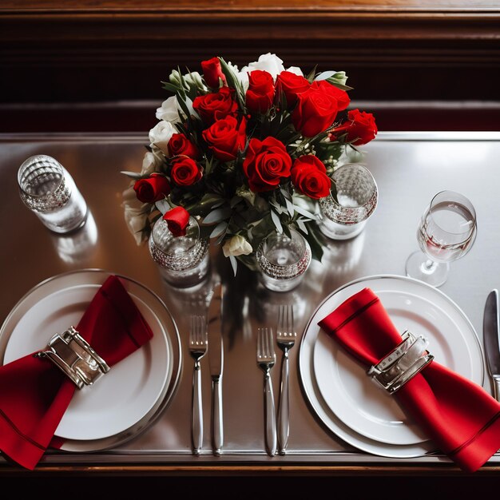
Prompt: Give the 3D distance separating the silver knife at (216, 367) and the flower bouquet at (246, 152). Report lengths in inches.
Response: 12.0 in or so.

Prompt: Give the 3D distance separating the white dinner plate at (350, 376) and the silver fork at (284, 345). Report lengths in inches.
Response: 3.9 in or so.

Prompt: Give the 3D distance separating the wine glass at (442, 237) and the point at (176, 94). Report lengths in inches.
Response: 16.1 in or so.

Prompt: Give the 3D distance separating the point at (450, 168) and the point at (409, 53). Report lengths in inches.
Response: 11.6 in or so.

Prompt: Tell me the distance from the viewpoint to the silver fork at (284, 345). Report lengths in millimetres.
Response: That's 1087 mm.

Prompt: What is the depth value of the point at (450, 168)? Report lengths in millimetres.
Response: 1215 mm, roughly.

